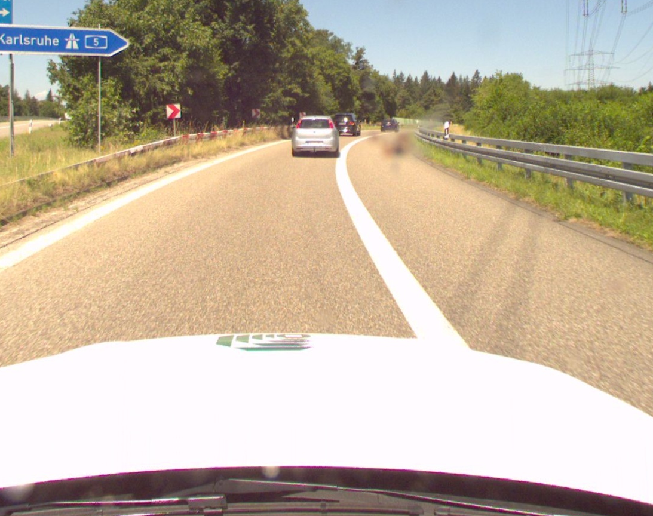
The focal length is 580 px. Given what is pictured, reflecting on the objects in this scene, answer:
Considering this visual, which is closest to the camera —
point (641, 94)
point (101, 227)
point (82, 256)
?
point (82, 256)

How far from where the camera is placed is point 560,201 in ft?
31.6

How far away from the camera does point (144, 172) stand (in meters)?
13.3

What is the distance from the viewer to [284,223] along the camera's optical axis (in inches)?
309

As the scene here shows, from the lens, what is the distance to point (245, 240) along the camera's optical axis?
6.79m

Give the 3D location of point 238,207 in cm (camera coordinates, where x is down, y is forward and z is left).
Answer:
(-77, 903, 139)

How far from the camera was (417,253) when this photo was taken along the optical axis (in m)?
6.60

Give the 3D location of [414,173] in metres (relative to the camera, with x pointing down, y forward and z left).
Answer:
(-2.11, 14.87, -2.16)

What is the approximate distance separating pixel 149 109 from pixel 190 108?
1825 millimetres

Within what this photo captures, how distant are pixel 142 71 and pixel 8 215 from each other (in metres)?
17.2

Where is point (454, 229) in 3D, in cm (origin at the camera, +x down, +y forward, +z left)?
(-41, 791, -162)

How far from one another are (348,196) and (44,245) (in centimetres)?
560

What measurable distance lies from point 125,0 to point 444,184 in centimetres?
1909

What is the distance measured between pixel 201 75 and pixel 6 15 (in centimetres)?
1194

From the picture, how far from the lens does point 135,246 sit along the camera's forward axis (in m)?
6.32

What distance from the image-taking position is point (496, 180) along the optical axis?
1262 centimetres

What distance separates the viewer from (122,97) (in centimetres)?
2065

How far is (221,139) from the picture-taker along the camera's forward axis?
22.2 meters

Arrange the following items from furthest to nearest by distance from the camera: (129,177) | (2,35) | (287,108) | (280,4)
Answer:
1. (287,108)
2. (280,4)
3. (2,35)
4. (129,177)

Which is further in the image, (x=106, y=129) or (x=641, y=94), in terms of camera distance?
(x=641, y=94)

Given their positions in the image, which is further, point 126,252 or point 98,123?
point 98,123

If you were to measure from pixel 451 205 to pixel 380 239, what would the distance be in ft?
10.8

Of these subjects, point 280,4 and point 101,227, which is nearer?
point 101,227
